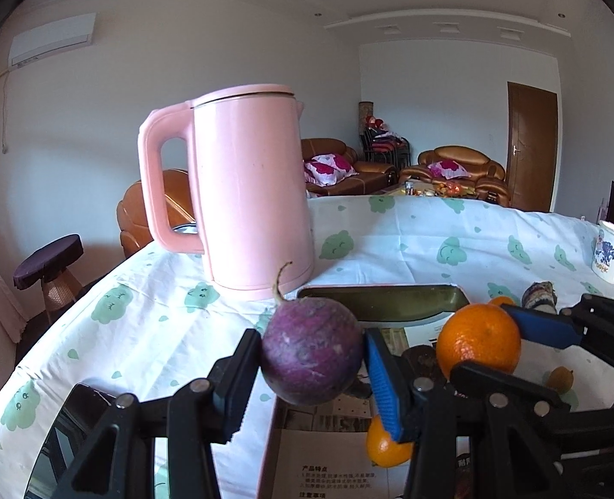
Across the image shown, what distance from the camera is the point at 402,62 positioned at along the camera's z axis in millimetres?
3428

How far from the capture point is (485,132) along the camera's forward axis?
309.6cm

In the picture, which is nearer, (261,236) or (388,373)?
(388,373)

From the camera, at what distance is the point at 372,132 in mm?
3899

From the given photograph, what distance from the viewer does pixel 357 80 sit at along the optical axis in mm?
3997

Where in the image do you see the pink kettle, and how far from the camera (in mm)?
(250,189), 250 mm

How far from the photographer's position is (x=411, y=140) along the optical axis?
12.875 ft

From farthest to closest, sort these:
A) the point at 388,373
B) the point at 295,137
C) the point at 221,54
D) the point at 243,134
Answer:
the point at 221,54 → the point at 295,137 → the point at 243,134 → the point at 388,373

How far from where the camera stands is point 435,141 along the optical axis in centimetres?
367.2

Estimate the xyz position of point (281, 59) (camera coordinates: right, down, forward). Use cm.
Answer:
(-33.2, -242.0, 269.4)

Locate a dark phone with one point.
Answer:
(66, 447)

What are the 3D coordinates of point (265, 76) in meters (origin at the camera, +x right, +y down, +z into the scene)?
(-0.500, -2.068, 2.605)

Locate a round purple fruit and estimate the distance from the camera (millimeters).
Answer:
(313, 352), 92 millimeters

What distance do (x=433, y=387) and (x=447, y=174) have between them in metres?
3.571

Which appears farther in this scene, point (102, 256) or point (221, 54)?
point (221, 54)

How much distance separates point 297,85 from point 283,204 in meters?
3.483

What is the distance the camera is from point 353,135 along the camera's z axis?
4.207m

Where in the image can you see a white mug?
[613, 258]

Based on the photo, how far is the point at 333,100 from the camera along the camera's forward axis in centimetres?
362.0

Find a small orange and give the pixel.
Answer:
[386, 447]

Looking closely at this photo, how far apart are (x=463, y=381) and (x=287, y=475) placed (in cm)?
11.5

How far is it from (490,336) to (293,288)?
0.231 m
